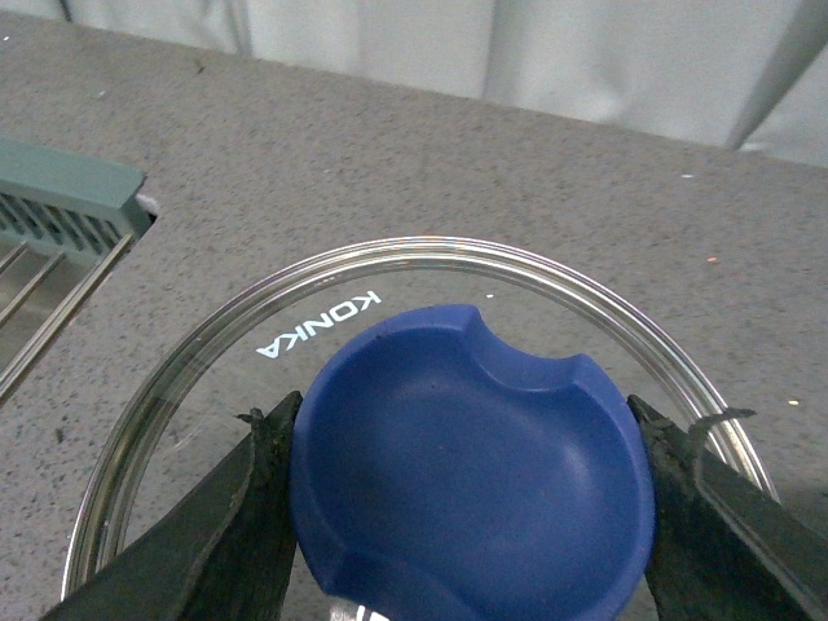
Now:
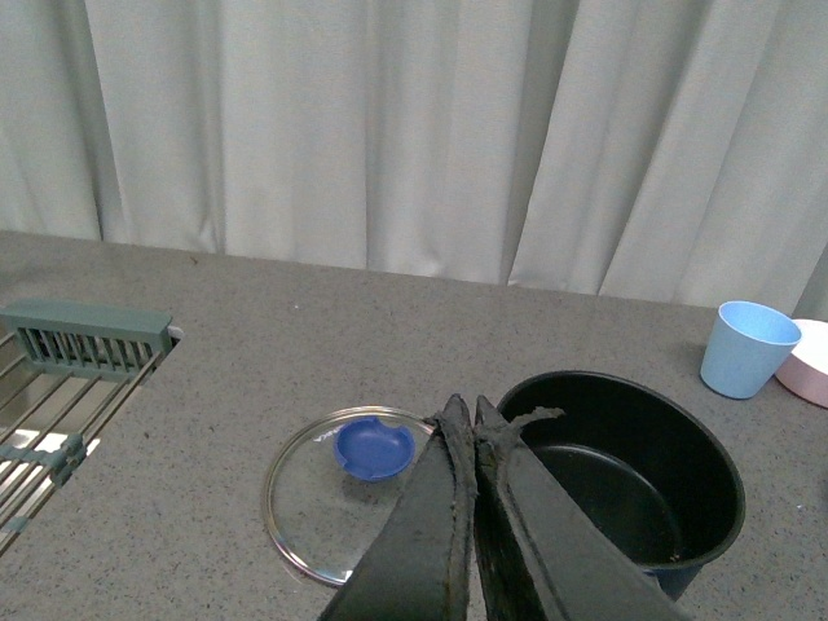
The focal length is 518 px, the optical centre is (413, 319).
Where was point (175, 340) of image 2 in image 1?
[151, 218]
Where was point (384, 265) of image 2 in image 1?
[514, 94]
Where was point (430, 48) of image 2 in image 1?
out of view
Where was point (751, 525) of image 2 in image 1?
out of view
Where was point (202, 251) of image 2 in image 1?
[214, 49]
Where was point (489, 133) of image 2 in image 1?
out of view
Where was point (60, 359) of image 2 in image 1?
[1, 224]
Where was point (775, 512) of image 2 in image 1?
out of view
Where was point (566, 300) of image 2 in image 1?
out of view
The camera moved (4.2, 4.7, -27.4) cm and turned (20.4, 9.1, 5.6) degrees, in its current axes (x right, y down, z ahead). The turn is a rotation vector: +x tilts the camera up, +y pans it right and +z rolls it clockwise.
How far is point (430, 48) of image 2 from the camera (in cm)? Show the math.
Match in image 1: out of view, so can't triangulate
Depth by eye ≈ 56.4 cm
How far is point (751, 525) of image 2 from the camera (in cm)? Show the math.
Match in image 1: out of view, so can't triangulate
Depth by eye ≈ 41.3 cm
